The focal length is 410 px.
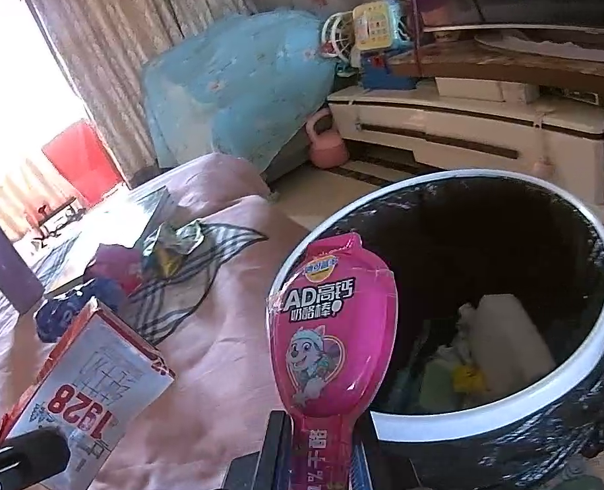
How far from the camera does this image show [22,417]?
137 mm

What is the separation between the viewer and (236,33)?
1759 mm

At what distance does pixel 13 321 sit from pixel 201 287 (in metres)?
0.423

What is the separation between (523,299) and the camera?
26.4cm

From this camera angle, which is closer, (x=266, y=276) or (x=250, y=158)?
(x=266, y=276)

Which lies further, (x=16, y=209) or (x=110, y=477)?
(x=16, y=209)

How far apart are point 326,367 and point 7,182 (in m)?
3.976

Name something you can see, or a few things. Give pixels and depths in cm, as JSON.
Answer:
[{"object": "bin", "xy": [505, 413], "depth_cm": 13.0}, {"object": "pink snack wrapper", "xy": [330, 353], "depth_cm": 10.8}]

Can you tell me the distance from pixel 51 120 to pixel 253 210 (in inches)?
137.46

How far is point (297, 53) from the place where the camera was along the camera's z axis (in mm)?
1566

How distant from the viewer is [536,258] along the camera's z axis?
24.3 cm

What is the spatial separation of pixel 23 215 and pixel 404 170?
3.397 m

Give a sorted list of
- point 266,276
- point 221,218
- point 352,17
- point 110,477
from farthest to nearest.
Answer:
point 352,17 → point 221,218 → point 266,276 → point 110,477

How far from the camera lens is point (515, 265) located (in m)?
0.263

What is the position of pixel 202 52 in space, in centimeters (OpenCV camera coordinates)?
(-49.8, -99.6, 187.0)

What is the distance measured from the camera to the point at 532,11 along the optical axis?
0.845 metres

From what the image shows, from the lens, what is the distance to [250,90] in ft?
5.268

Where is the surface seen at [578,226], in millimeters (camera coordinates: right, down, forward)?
(156, -17, 194)
